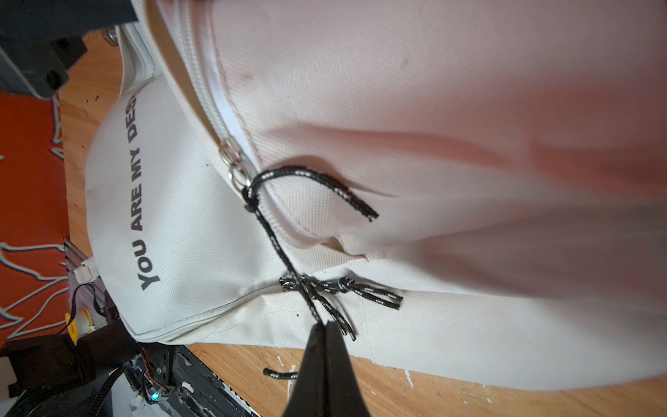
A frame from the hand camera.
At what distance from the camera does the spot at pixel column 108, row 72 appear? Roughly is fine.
approx. 0.34 meters
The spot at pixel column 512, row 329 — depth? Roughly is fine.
approx. 0.12 meters
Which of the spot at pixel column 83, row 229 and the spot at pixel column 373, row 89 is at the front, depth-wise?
the spot at pixel column 373, row 89
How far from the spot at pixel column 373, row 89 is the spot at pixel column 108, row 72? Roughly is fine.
approx. 0.44 meters
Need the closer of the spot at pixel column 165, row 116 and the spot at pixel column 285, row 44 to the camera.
the spot at pixel column 285, row 44
